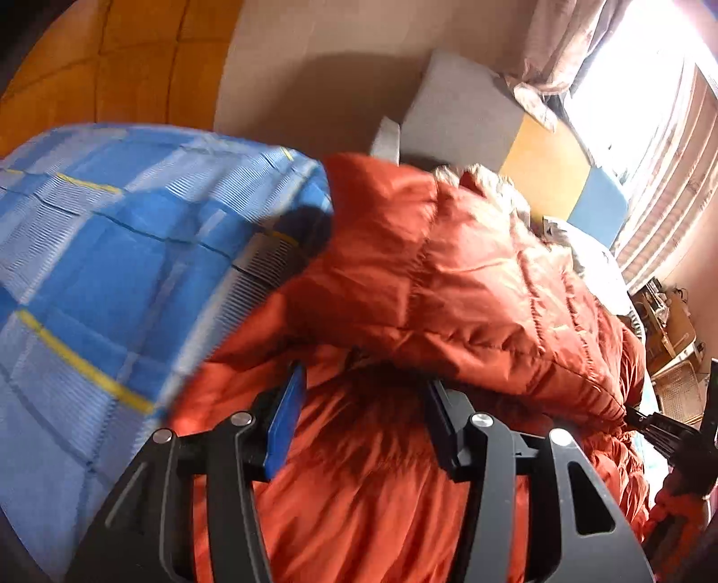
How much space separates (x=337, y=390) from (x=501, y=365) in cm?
7.5

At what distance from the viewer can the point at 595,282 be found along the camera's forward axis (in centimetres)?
58.8

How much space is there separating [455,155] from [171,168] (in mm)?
848

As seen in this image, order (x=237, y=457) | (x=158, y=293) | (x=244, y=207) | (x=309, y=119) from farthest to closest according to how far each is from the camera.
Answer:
(x=309, y=119)
(x=244, y=207)
(x=158, y=293)
(x=237, y=457)

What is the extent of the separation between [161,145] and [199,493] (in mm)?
375

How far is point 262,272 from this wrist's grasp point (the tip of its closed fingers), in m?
0.099

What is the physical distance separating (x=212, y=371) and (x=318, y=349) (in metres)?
0.053

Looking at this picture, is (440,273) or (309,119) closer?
(440,273)

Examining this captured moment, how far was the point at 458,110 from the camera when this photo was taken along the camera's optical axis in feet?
2.304

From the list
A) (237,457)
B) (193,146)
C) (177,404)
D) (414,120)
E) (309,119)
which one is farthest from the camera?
(309,119)

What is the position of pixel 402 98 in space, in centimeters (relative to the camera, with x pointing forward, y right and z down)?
(94.0, 19.4, -86.4)

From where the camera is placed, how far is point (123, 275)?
13.6 centimetres

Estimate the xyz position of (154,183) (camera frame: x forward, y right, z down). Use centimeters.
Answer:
(20.0, -19.7, -11.6)

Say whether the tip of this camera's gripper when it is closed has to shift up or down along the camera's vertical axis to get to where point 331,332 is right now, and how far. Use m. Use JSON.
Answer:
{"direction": "up", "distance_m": 0.022}

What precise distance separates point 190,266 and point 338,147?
1.213 metres

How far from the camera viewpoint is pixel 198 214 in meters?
0.189

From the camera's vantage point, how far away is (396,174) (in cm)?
16.9

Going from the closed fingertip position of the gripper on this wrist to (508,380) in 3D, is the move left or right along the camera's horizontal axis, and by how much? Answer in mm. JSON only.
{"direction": "right", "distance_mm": 64}

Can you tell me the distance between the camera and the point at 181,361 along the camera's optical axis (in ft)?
0.396

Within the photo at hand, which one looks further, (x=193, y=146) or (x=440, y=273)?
(x=193, y=146)

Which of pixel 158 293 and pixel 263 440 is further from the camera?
pixel 158 293

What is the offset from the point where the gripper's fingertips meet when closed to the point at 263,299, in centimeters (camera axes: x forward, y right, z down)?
(3.8, -5.9, -3.6)

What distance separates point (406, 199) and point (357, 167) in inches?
1.94

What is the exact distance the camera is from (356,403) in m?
0.126

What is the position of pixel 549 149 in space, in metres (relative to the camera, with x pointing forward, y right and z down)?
(0.714, 0.703, -0.558)

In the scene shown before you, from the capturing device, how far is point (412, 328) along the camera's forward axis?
0.338 ft

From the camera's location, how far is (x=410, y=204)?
0.147 m
